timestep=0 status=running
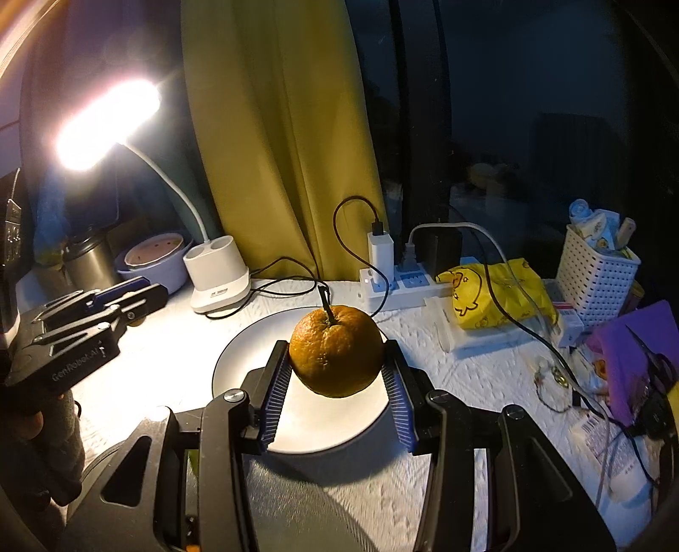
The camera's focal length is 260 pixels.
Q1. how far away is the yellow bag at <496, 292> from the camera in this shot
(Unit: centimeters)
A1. around 23.3 centimeters

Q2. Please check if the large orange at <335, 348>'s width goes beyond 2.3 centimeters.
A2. yes

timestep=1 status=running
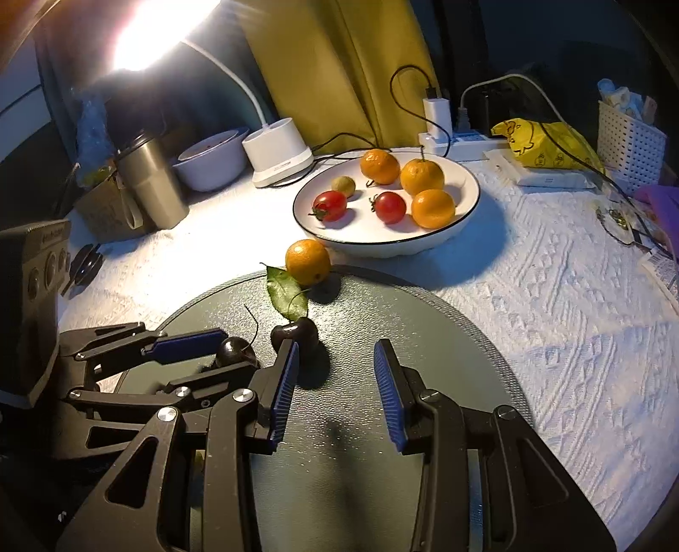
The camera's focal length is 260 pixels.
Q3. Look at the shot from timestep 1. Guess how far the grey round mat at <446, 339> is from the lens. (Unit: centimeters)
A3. around 14.2 centimeters

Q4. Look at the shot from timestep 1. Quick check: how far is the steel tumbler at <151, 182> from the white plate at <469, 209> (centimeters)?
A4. around 40.6 centimeters

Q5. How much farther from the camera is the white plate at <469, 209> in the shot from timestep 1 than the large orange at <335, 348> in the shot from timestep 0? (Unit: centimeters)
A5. 7.8 centimeters

